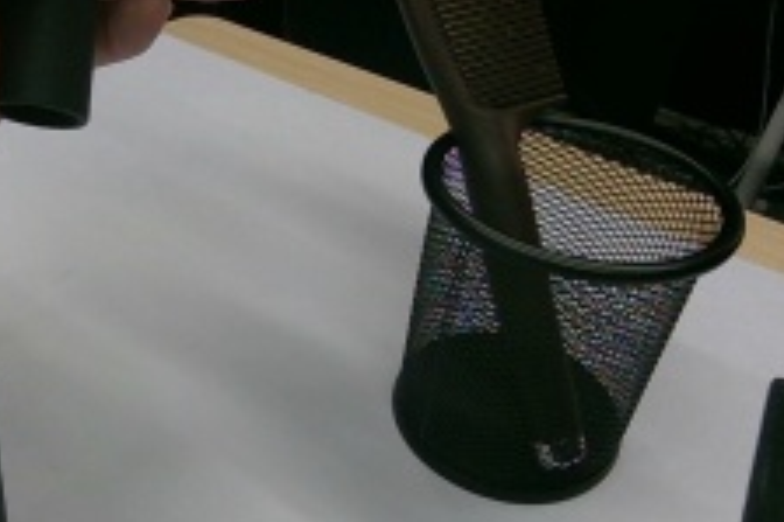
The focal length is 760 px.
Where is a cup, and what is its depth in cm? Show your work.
Position in the image: (635, 211)
Edges: (541, 502), (593, 123)
Size in the image = sqrt((593 - 541)^2 + (502 - 123)^2) = 383 px
True size: about 12.3 cm
Distance from the camera = focal length * true size / size in the image = 760 * 12.3 / 383 = 24.4 cm
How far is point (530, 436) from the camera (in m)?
0.234
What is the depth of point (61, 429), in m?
0.265
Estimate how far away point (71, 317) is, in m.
0.311
